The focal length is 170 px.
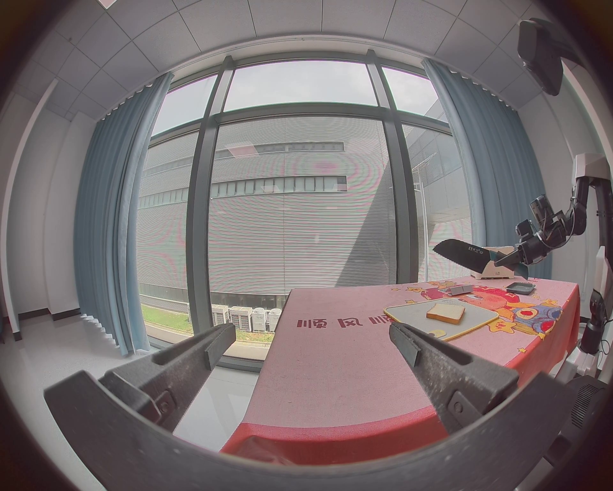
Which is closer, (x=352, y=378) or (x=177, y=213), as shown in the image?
(x=352, y=378)

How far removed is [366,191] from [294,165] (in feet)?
1.706

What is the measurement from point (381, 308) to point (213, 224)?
112.4cm

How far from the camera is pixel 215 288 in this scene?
3.497 feet

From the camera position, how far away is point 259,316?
1.066 metres

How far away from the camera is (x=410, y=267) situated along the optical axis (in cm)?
92.9

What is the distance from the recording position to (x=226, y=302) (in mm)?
1067

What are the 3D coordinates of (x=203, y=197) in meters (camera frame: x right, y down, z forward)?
(-0.700, -0.329, 1.002)

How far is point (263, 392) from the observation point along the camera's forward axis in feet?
0.532

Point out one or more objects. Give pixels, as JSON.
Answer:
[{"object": "small dark tray", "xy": [520, 287]}]

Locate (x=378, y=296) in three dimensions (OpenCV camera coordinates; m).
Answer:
(0.250, 0.177, 0.545)

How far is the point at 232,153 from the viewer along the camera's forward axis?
108.3 centimetres

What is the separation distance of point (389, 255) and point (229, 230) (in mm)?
1095

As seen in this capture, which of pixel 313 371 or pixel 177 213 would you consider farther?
pixel 177 213

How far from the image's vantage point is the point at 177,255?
1.033 metres

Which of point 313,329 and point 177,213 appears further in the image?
point 177,213

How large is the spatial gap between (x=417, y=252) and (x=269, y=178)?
1074 mm

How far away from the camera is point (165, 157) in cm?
103.9
